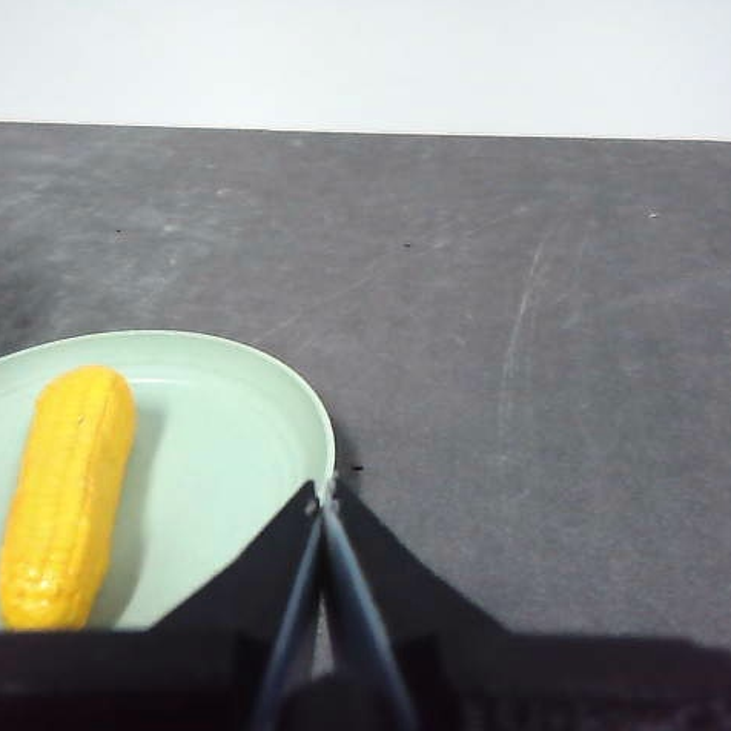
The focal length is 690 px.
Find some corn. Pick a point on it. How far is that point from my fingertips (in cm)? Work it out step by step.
Where the fingertips would meet: pixel (323, 497), depth ≈ 13.4 cm
Corn: pixel (54, 558), depth ≈ 22.9 cm
Forward = object depth − fingertip depth = 22.9 − 13.4 = 9.5 cm
Right of the fingertips ≈ -8.9 cm
Down from the fingertips ≈ 3.8 cm
Total distance = √(forward² + right² + down²) = √(9.5² + (-8.9)² + 3.8²) = 13.6 cm
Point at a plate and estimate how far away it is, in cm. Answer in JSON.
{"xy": [235, 430], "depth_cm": 32.6}
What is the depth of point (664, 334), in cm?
39.8
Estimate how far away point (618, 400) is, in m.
0.35
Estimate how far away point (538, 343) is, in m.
0.39
